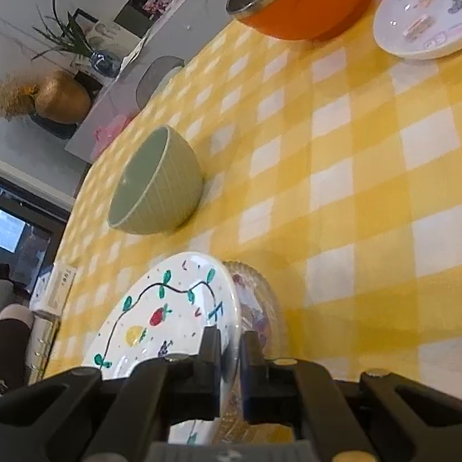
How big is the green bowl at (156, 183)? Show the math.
Physical span ≈ 8.3 cm
Edge pixels: (141, 235), (181, 136)
Span in pixels = sqrt((181 - 141)^2 + (235 - 136)^2) = 107 px
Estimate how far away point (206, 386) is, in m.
0.092
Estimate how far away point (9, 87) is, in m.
2.204
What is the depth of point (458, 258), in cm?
14.6
